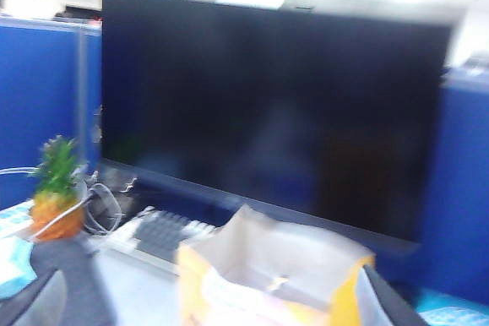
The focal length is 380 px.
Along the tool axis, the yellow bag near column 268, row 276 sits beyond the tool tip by 20.4 cm.
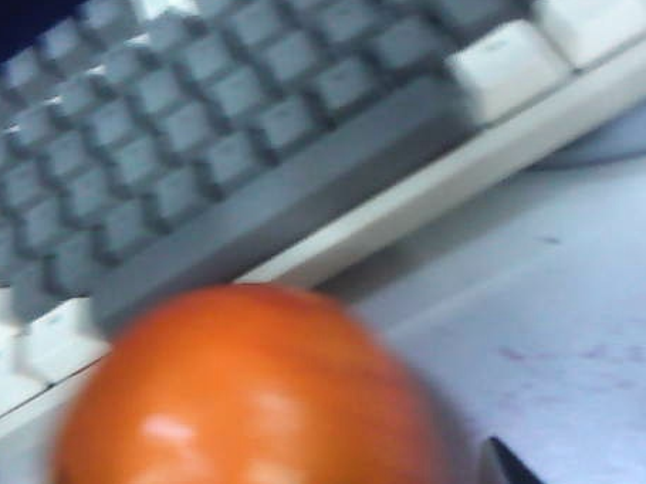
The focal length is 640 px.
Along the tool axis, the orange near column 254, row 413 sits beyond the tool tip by 1.0 cm.
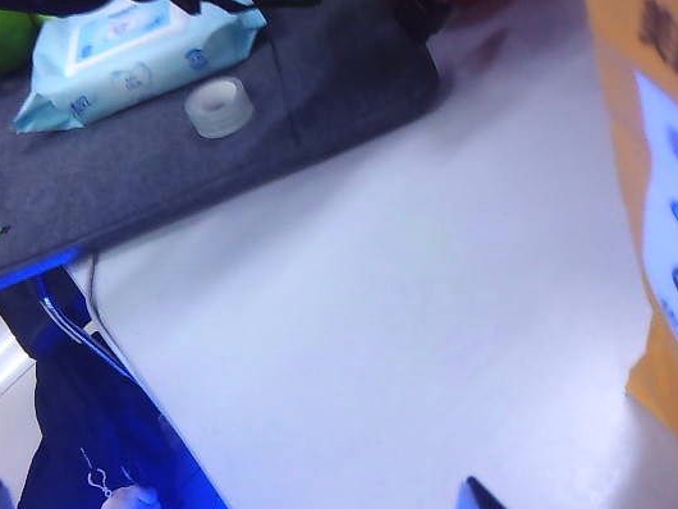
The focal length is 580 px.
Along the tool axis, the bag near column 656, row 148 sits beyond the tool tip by 4.1 cm.
